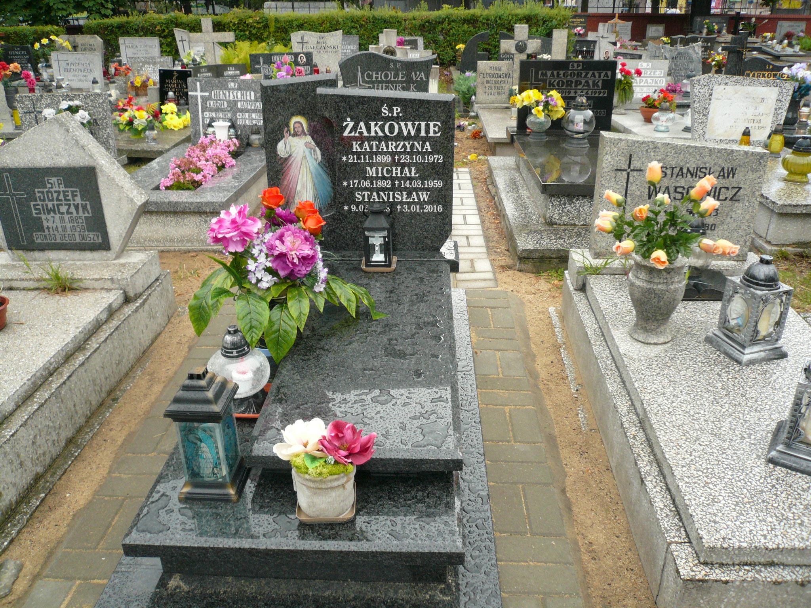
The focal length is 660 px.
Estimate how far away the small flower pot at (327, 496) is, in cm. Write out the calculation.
Edges: (293, 487), (354, 487)
Physical size ≈ 15.4 cm
Apparent size = 354 - 293 = 61 px
Depth = focal length · physical size / apparent size = 660 · 15.4 / 61 = 166.6 cm
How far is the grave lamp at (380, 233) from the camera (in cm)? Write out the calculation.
Edges: (378, 202), (377, 271)
Physical size ≈ 28.5 cm
Apparent size = √((378 - 377)² + (271 - 202)²) = 69 px
Depth = focal length · physical size / apparent size = 660 · 28.5 / 69 = 272.6 cm
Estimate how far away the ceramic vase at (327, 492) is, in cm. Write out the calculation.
Edges: (293, 486), (353, 486)
Physical size ≈ 15.4 cm
Apparent size = 353 - 293 = 60 px
Depth = focal length · physical size / apparent size = 660 · 15.4 / 60 = 169.4 cm
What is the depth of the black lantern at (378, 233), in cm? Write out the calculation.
Edges: (379, 202), (378, 271)
Physical size ≈ 28.3 cm
Apparent size = √((379 - 378)² + (271 - 202)²) = 69 px
Depth = focal length · physical size / apparent size = 660 · 28.3 / 69 = 270.7 cm
